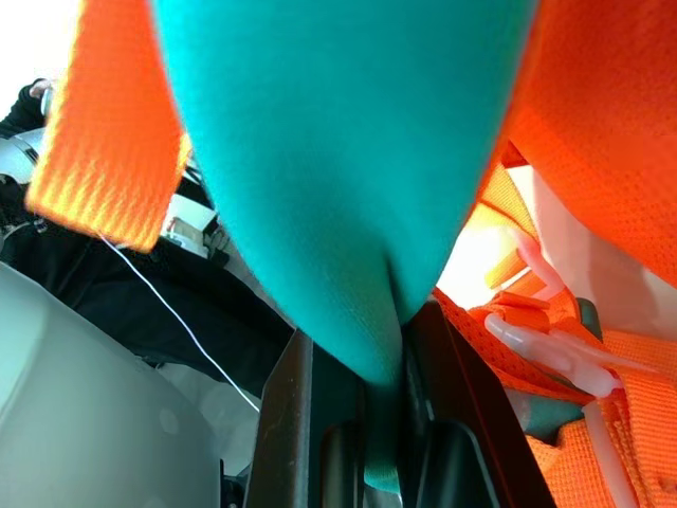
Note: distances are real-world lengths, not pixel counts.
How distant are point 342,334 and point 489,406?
24 millimetres

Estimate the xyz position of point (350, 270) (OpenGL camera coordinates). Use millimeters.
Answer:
(3, -2, -60)

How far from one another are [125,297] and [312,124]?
833 mm

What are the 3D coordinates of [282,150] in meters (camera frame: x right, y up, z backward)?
(-0.007, 0.014, -0.055)

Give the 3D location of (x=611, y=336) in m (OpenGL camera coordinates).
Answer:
(0.102, -0.030, -0.150)

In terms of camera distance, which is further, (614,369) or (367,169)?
(614,369)

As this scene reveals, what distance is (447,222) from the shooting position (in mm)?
64

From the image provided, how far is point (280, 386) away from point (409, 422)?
2.1cm

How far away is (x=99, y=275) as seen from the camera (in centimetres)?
77.4

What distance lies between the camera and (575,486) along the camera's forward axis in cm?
10.1

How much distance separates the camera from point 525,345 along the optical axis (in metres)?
0.12

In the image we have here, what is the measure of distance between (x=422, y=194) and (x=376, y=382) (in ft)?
0.10

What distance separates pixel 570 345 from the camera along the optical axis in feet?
0.40

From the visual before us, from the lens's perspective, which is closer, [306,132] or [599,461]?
[306,132]

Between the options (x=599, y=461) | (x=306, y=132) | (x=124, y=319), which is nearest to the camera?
(x=306, y=132)

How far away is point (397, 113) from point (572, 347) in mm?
99

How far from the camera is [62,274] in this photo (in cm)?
73.9

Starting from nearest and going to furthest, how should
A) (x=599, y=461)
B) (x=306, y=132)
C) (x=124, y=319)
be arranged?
(x=306, y=132), (x=599, y=461), (x=124, y=319)

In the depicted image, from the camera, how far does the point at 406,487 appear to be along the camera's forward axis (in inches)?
2.70

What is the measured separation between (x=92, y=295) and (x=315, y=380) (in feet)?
2.73

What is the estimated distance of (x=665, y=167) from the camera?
78 millimetres

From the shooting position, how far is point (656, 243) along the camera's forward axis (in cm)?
9.1
